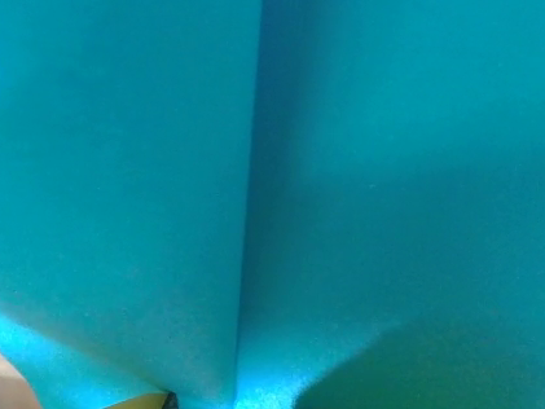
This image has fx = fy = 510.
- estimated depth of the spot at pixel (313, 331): 0.077 meters.
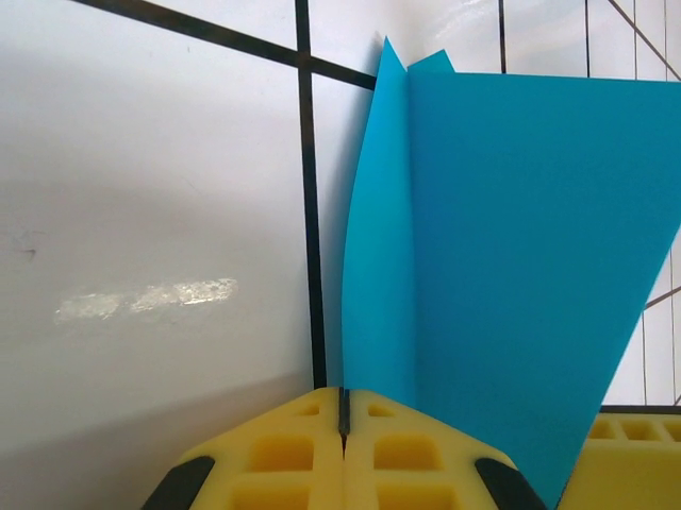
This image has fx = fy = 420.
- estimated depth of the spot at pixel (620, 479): 0.111 meters.
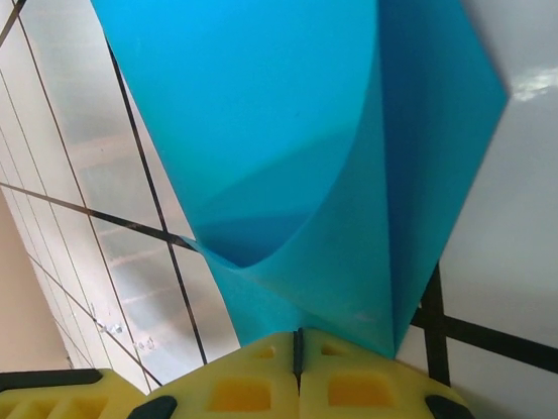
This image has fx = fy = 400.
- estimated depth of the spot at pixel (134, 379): 0.277 meters.
